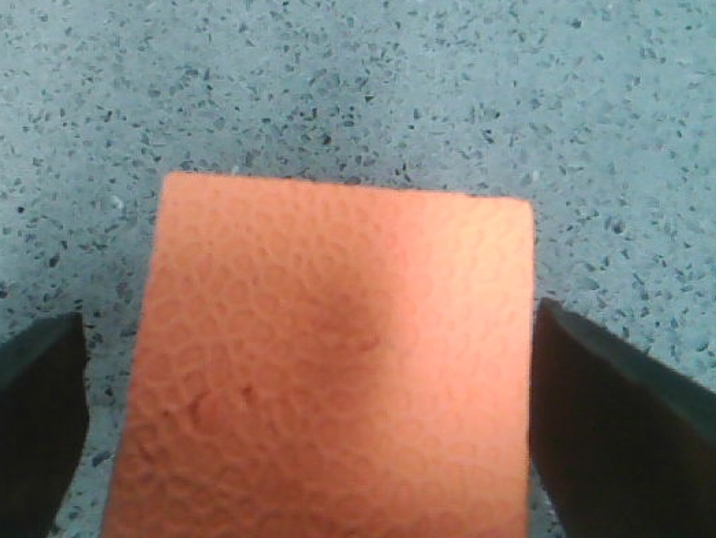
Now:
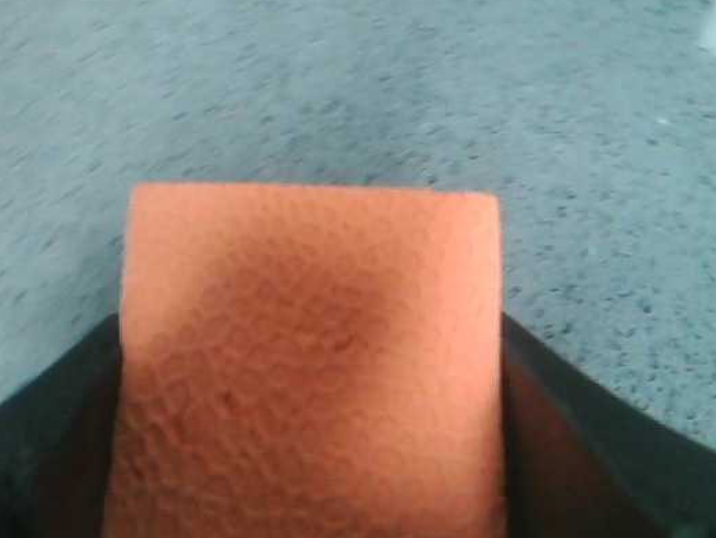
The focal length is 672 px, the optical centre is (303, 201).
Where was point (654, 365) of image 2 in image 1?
[644, 295]
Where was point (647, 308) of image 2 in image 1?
[619, 227]
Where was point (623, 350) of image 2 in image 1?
[602, 286]
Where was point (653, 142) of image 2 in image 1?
[577, 24]
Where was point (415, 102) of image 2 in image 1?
[284, 48]
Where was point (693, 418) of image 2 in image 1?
[706, 349]
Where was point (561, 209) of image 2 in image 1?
[487, 134]
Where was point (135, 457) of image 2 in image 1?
moved
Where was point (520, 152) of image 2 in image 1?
[423, 76]
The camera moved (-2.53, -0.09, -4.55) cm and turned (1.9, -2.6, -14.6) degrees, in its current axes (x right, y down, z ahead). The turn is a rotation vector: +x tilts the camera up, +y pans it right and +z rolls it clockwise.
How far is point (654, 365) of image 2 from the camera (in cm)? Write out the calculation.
Same point in image 1: (644, 295)
Lens distortion: small
Without the rotation = (644, 295) rotated by (-1.9, 2.6, 14.6) degrees = (647, 410)
Shift in y = 410 − 365 = 45 px
Pixels from centre = 410 − 201 = 209 px
Depth = (focal length × move down − pixels from centre × move ahead) ÷ shift = (672 × (-0.09) − 209 × (-4.55)) ÷ 45 = (-60.48 − (-950.95)) ÷ 45 = 890.47 ÷ 45 = 19.8 cm
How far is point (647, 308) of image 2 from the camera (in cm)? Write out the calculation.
Same point in image 1: (619, 227)
Lens distortion: small
Without the rotation = (619, 227) rotated by (-1.9, 2.6, 14.6) degrees = (638, 335)
Shift in y = 335 − 308 = 27 px
Pixels from centre = 335 − 201 = 134 px
Depth = (focal length × move down − pixels from centre × move ahead) ÷ shift = (672 × (-0.09) − 134 × (-4.55)) ÷ 27 = (-60.48 − (-609.7)) ÷ 27 = 549.22 ÷ 27 = 20.3 cm
